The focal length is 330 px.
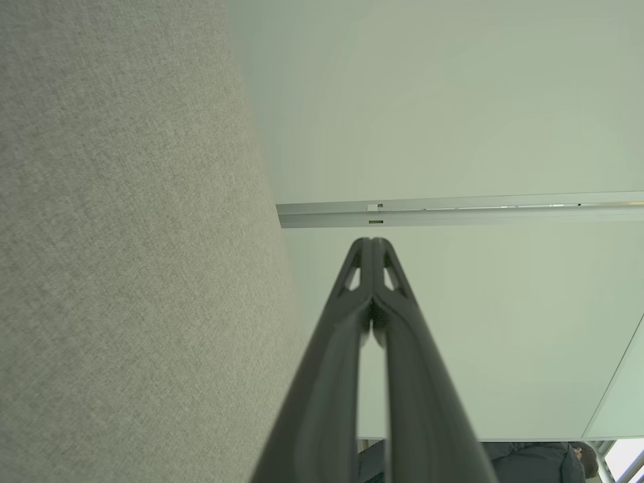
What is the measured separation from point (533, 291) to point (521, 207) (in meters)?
0.257

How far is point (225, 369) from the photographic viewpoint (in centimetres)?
28.9

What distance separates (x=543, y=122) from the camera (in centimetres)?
55.9

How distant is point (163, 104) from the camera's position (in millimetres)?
216

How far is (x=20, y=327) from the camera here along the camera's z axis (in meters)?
0.139

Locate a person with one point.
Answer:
(532,462)

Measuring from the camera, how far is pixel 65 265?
15.6cm

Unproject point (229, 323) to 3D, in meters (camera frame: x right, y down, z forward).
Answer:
(-0.078, 0.071, 0.298)

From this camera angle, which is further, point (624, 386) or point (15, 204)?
point (624, 386)

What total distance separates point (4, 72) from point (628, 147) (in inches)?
33.08

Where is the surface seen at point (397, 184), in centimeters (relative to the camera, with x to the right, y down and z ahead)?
(16.7, -12.6, 69.8)

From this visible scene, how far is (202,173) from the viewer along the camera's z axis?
260 mm

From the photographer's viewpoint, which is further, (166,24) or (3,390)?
(166,24)

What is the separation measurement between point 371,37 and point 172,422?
0.607 metres

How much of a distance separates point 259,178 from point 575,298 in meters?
0.843

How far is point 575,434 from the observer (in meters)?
1.064

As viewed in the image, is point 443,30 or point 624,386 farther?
point 624,386

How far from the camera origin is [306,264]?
88.0cm
